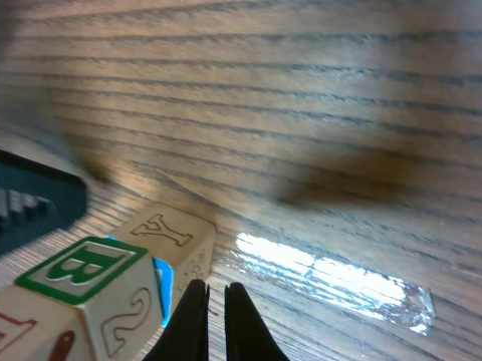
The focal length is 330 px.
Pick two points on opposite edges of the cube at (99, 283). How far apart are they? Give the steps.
Real size ~ 3.8 cm
Opposite edges: (63, 250), (153, 334)
Size in pixels = sqrt((153 - 63)**2 + (334 - 250)**2) = 123 px
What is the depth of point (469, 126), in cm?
8.3
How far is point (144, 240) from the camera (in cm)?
11.4
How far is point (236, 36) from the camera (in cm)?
10.1
